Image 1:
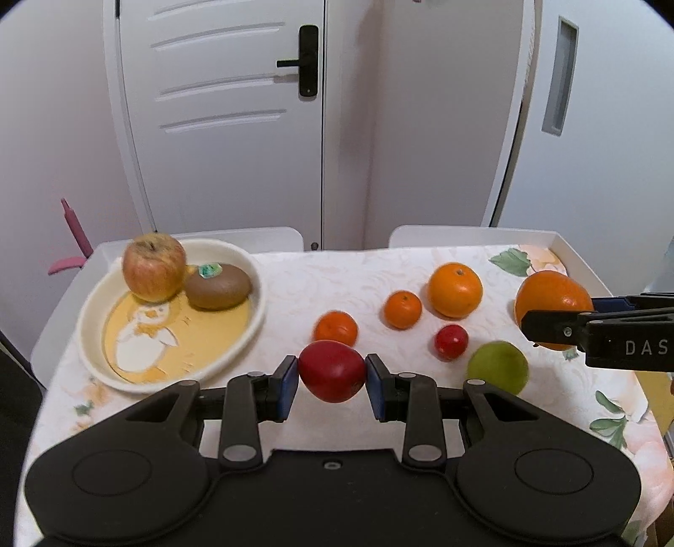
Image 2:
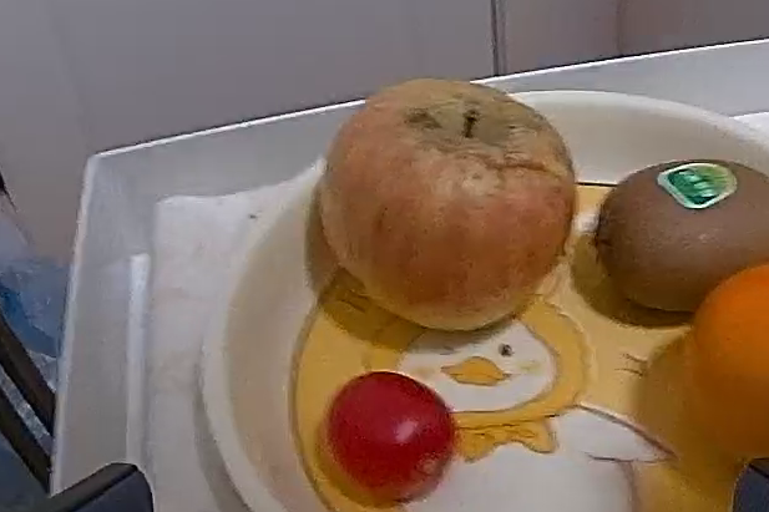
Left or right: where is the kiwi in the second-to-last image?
Left
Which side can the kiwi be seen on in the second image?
Right
